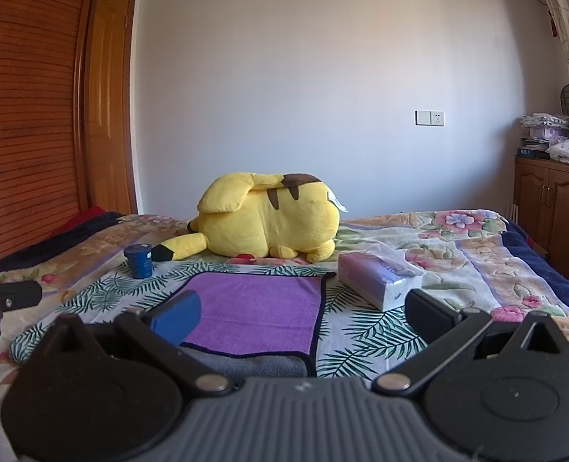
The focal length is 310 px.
**Question:** Less than 11 cm from the camera: is that where the spot at column 307, row 415 is?
A) Yes B) No
**Answer:** A)

**Question:** Determine the distance from the spot at column 305, row 117 to the spot at column 184, row 245.
A) 186.5 cm B) 117.8 cm C) 74.4 cm
**Answer:** B)

**Question:** At what distance from the camera does the spot at column 305, row 117 appear?
A) 164.8 cm B) 113.9 cm
**Answer:** A)

**Question:** What distance is the spot at column 386, row 64 from the camera at?
A) 147.3 cm B) 304.2 cm
**Answer:** A)

**Question:** Report the depth value at the spot at column 164, row 222.
A) 239.5 cm B) 161.2 cm C) 108.6 cm
**Answer:** C)

**Question:** Of the spot at column 184, row 245 and the spot at column 178, row 154, which has the smaller depth?
A) the spot at column 184, row 245 B) the spot at column 178, row 154
**Answer:** A)

